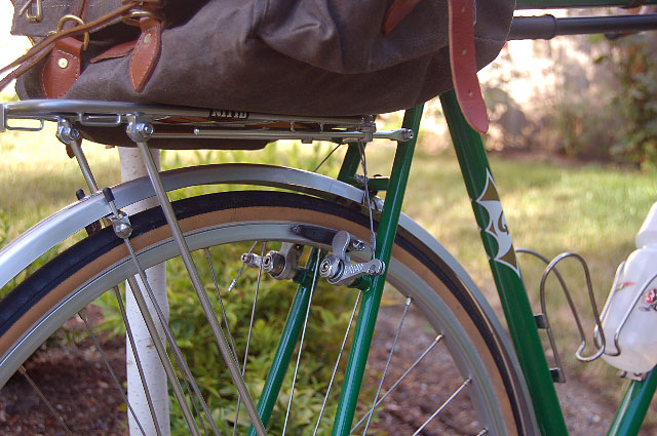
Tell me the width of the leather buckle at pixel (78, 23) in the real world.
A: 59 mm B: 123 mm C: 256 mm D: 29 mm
D: 29 mm
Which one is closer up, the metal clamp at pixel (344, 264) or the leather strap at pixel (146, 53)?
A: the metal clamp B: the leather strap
B: the leather strap
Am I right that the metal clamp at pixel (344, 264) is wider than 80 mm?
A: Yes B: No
B: No
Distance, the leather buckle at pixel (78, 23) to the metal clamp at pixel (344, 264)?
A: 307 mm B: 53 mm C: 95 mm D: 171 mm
A: 307 mm
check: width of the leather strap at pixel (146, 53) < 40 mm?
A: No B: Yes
B: Yes
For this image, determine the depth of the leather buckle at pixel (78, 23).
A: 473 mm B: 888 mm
B: 888 mm
